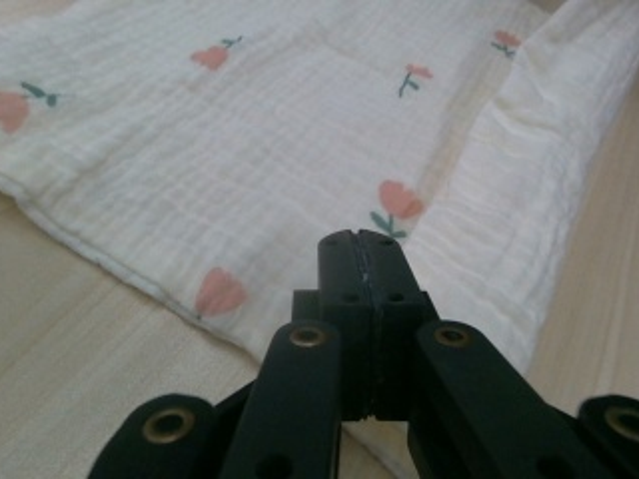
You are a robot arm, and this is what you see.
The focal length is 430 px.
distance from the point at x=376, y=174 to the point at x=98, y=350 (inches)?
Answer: approx. 4.3 in
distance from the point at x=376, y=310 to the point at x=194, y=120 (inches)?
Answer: approx. 4.7 in
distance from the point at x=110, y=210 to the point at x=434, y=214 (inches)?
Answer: approx. 4.1 in
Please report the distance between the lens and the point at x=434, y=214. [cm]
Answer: approx. 14.5 cm
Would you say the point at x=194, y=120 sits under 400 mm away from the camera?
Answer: yes
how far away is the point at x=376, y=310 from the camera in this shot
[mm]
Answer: approx. 78 mm
